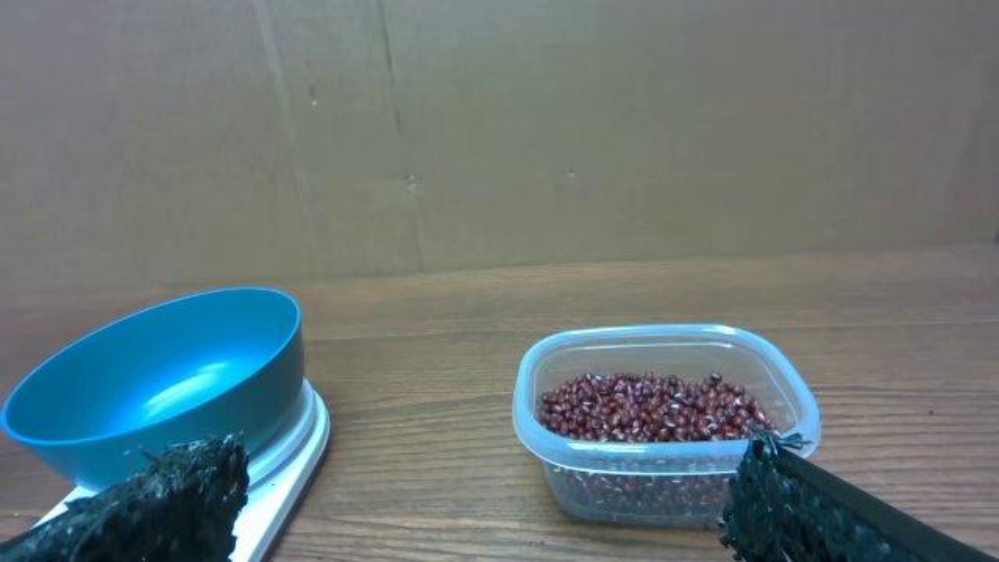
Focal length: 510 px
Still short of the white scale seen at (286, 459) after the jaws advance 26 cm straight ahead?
no
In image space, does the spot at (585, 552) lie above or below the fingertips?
below
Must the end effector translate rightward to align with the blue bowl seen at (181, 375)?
no
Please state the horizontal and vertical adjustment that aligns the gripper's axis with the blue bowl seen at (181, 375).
left by 24.4 cm, down by 15.8 cm
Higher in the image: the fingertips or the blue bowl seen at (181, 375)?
the blue bowl seen at (181, 375)
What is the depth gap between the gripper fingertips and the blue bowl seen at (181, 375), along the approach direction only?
around 24.9 cm
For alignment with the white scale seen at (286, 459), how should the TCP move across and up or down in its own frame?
left by 13.8 cm, down by 17.4 cm
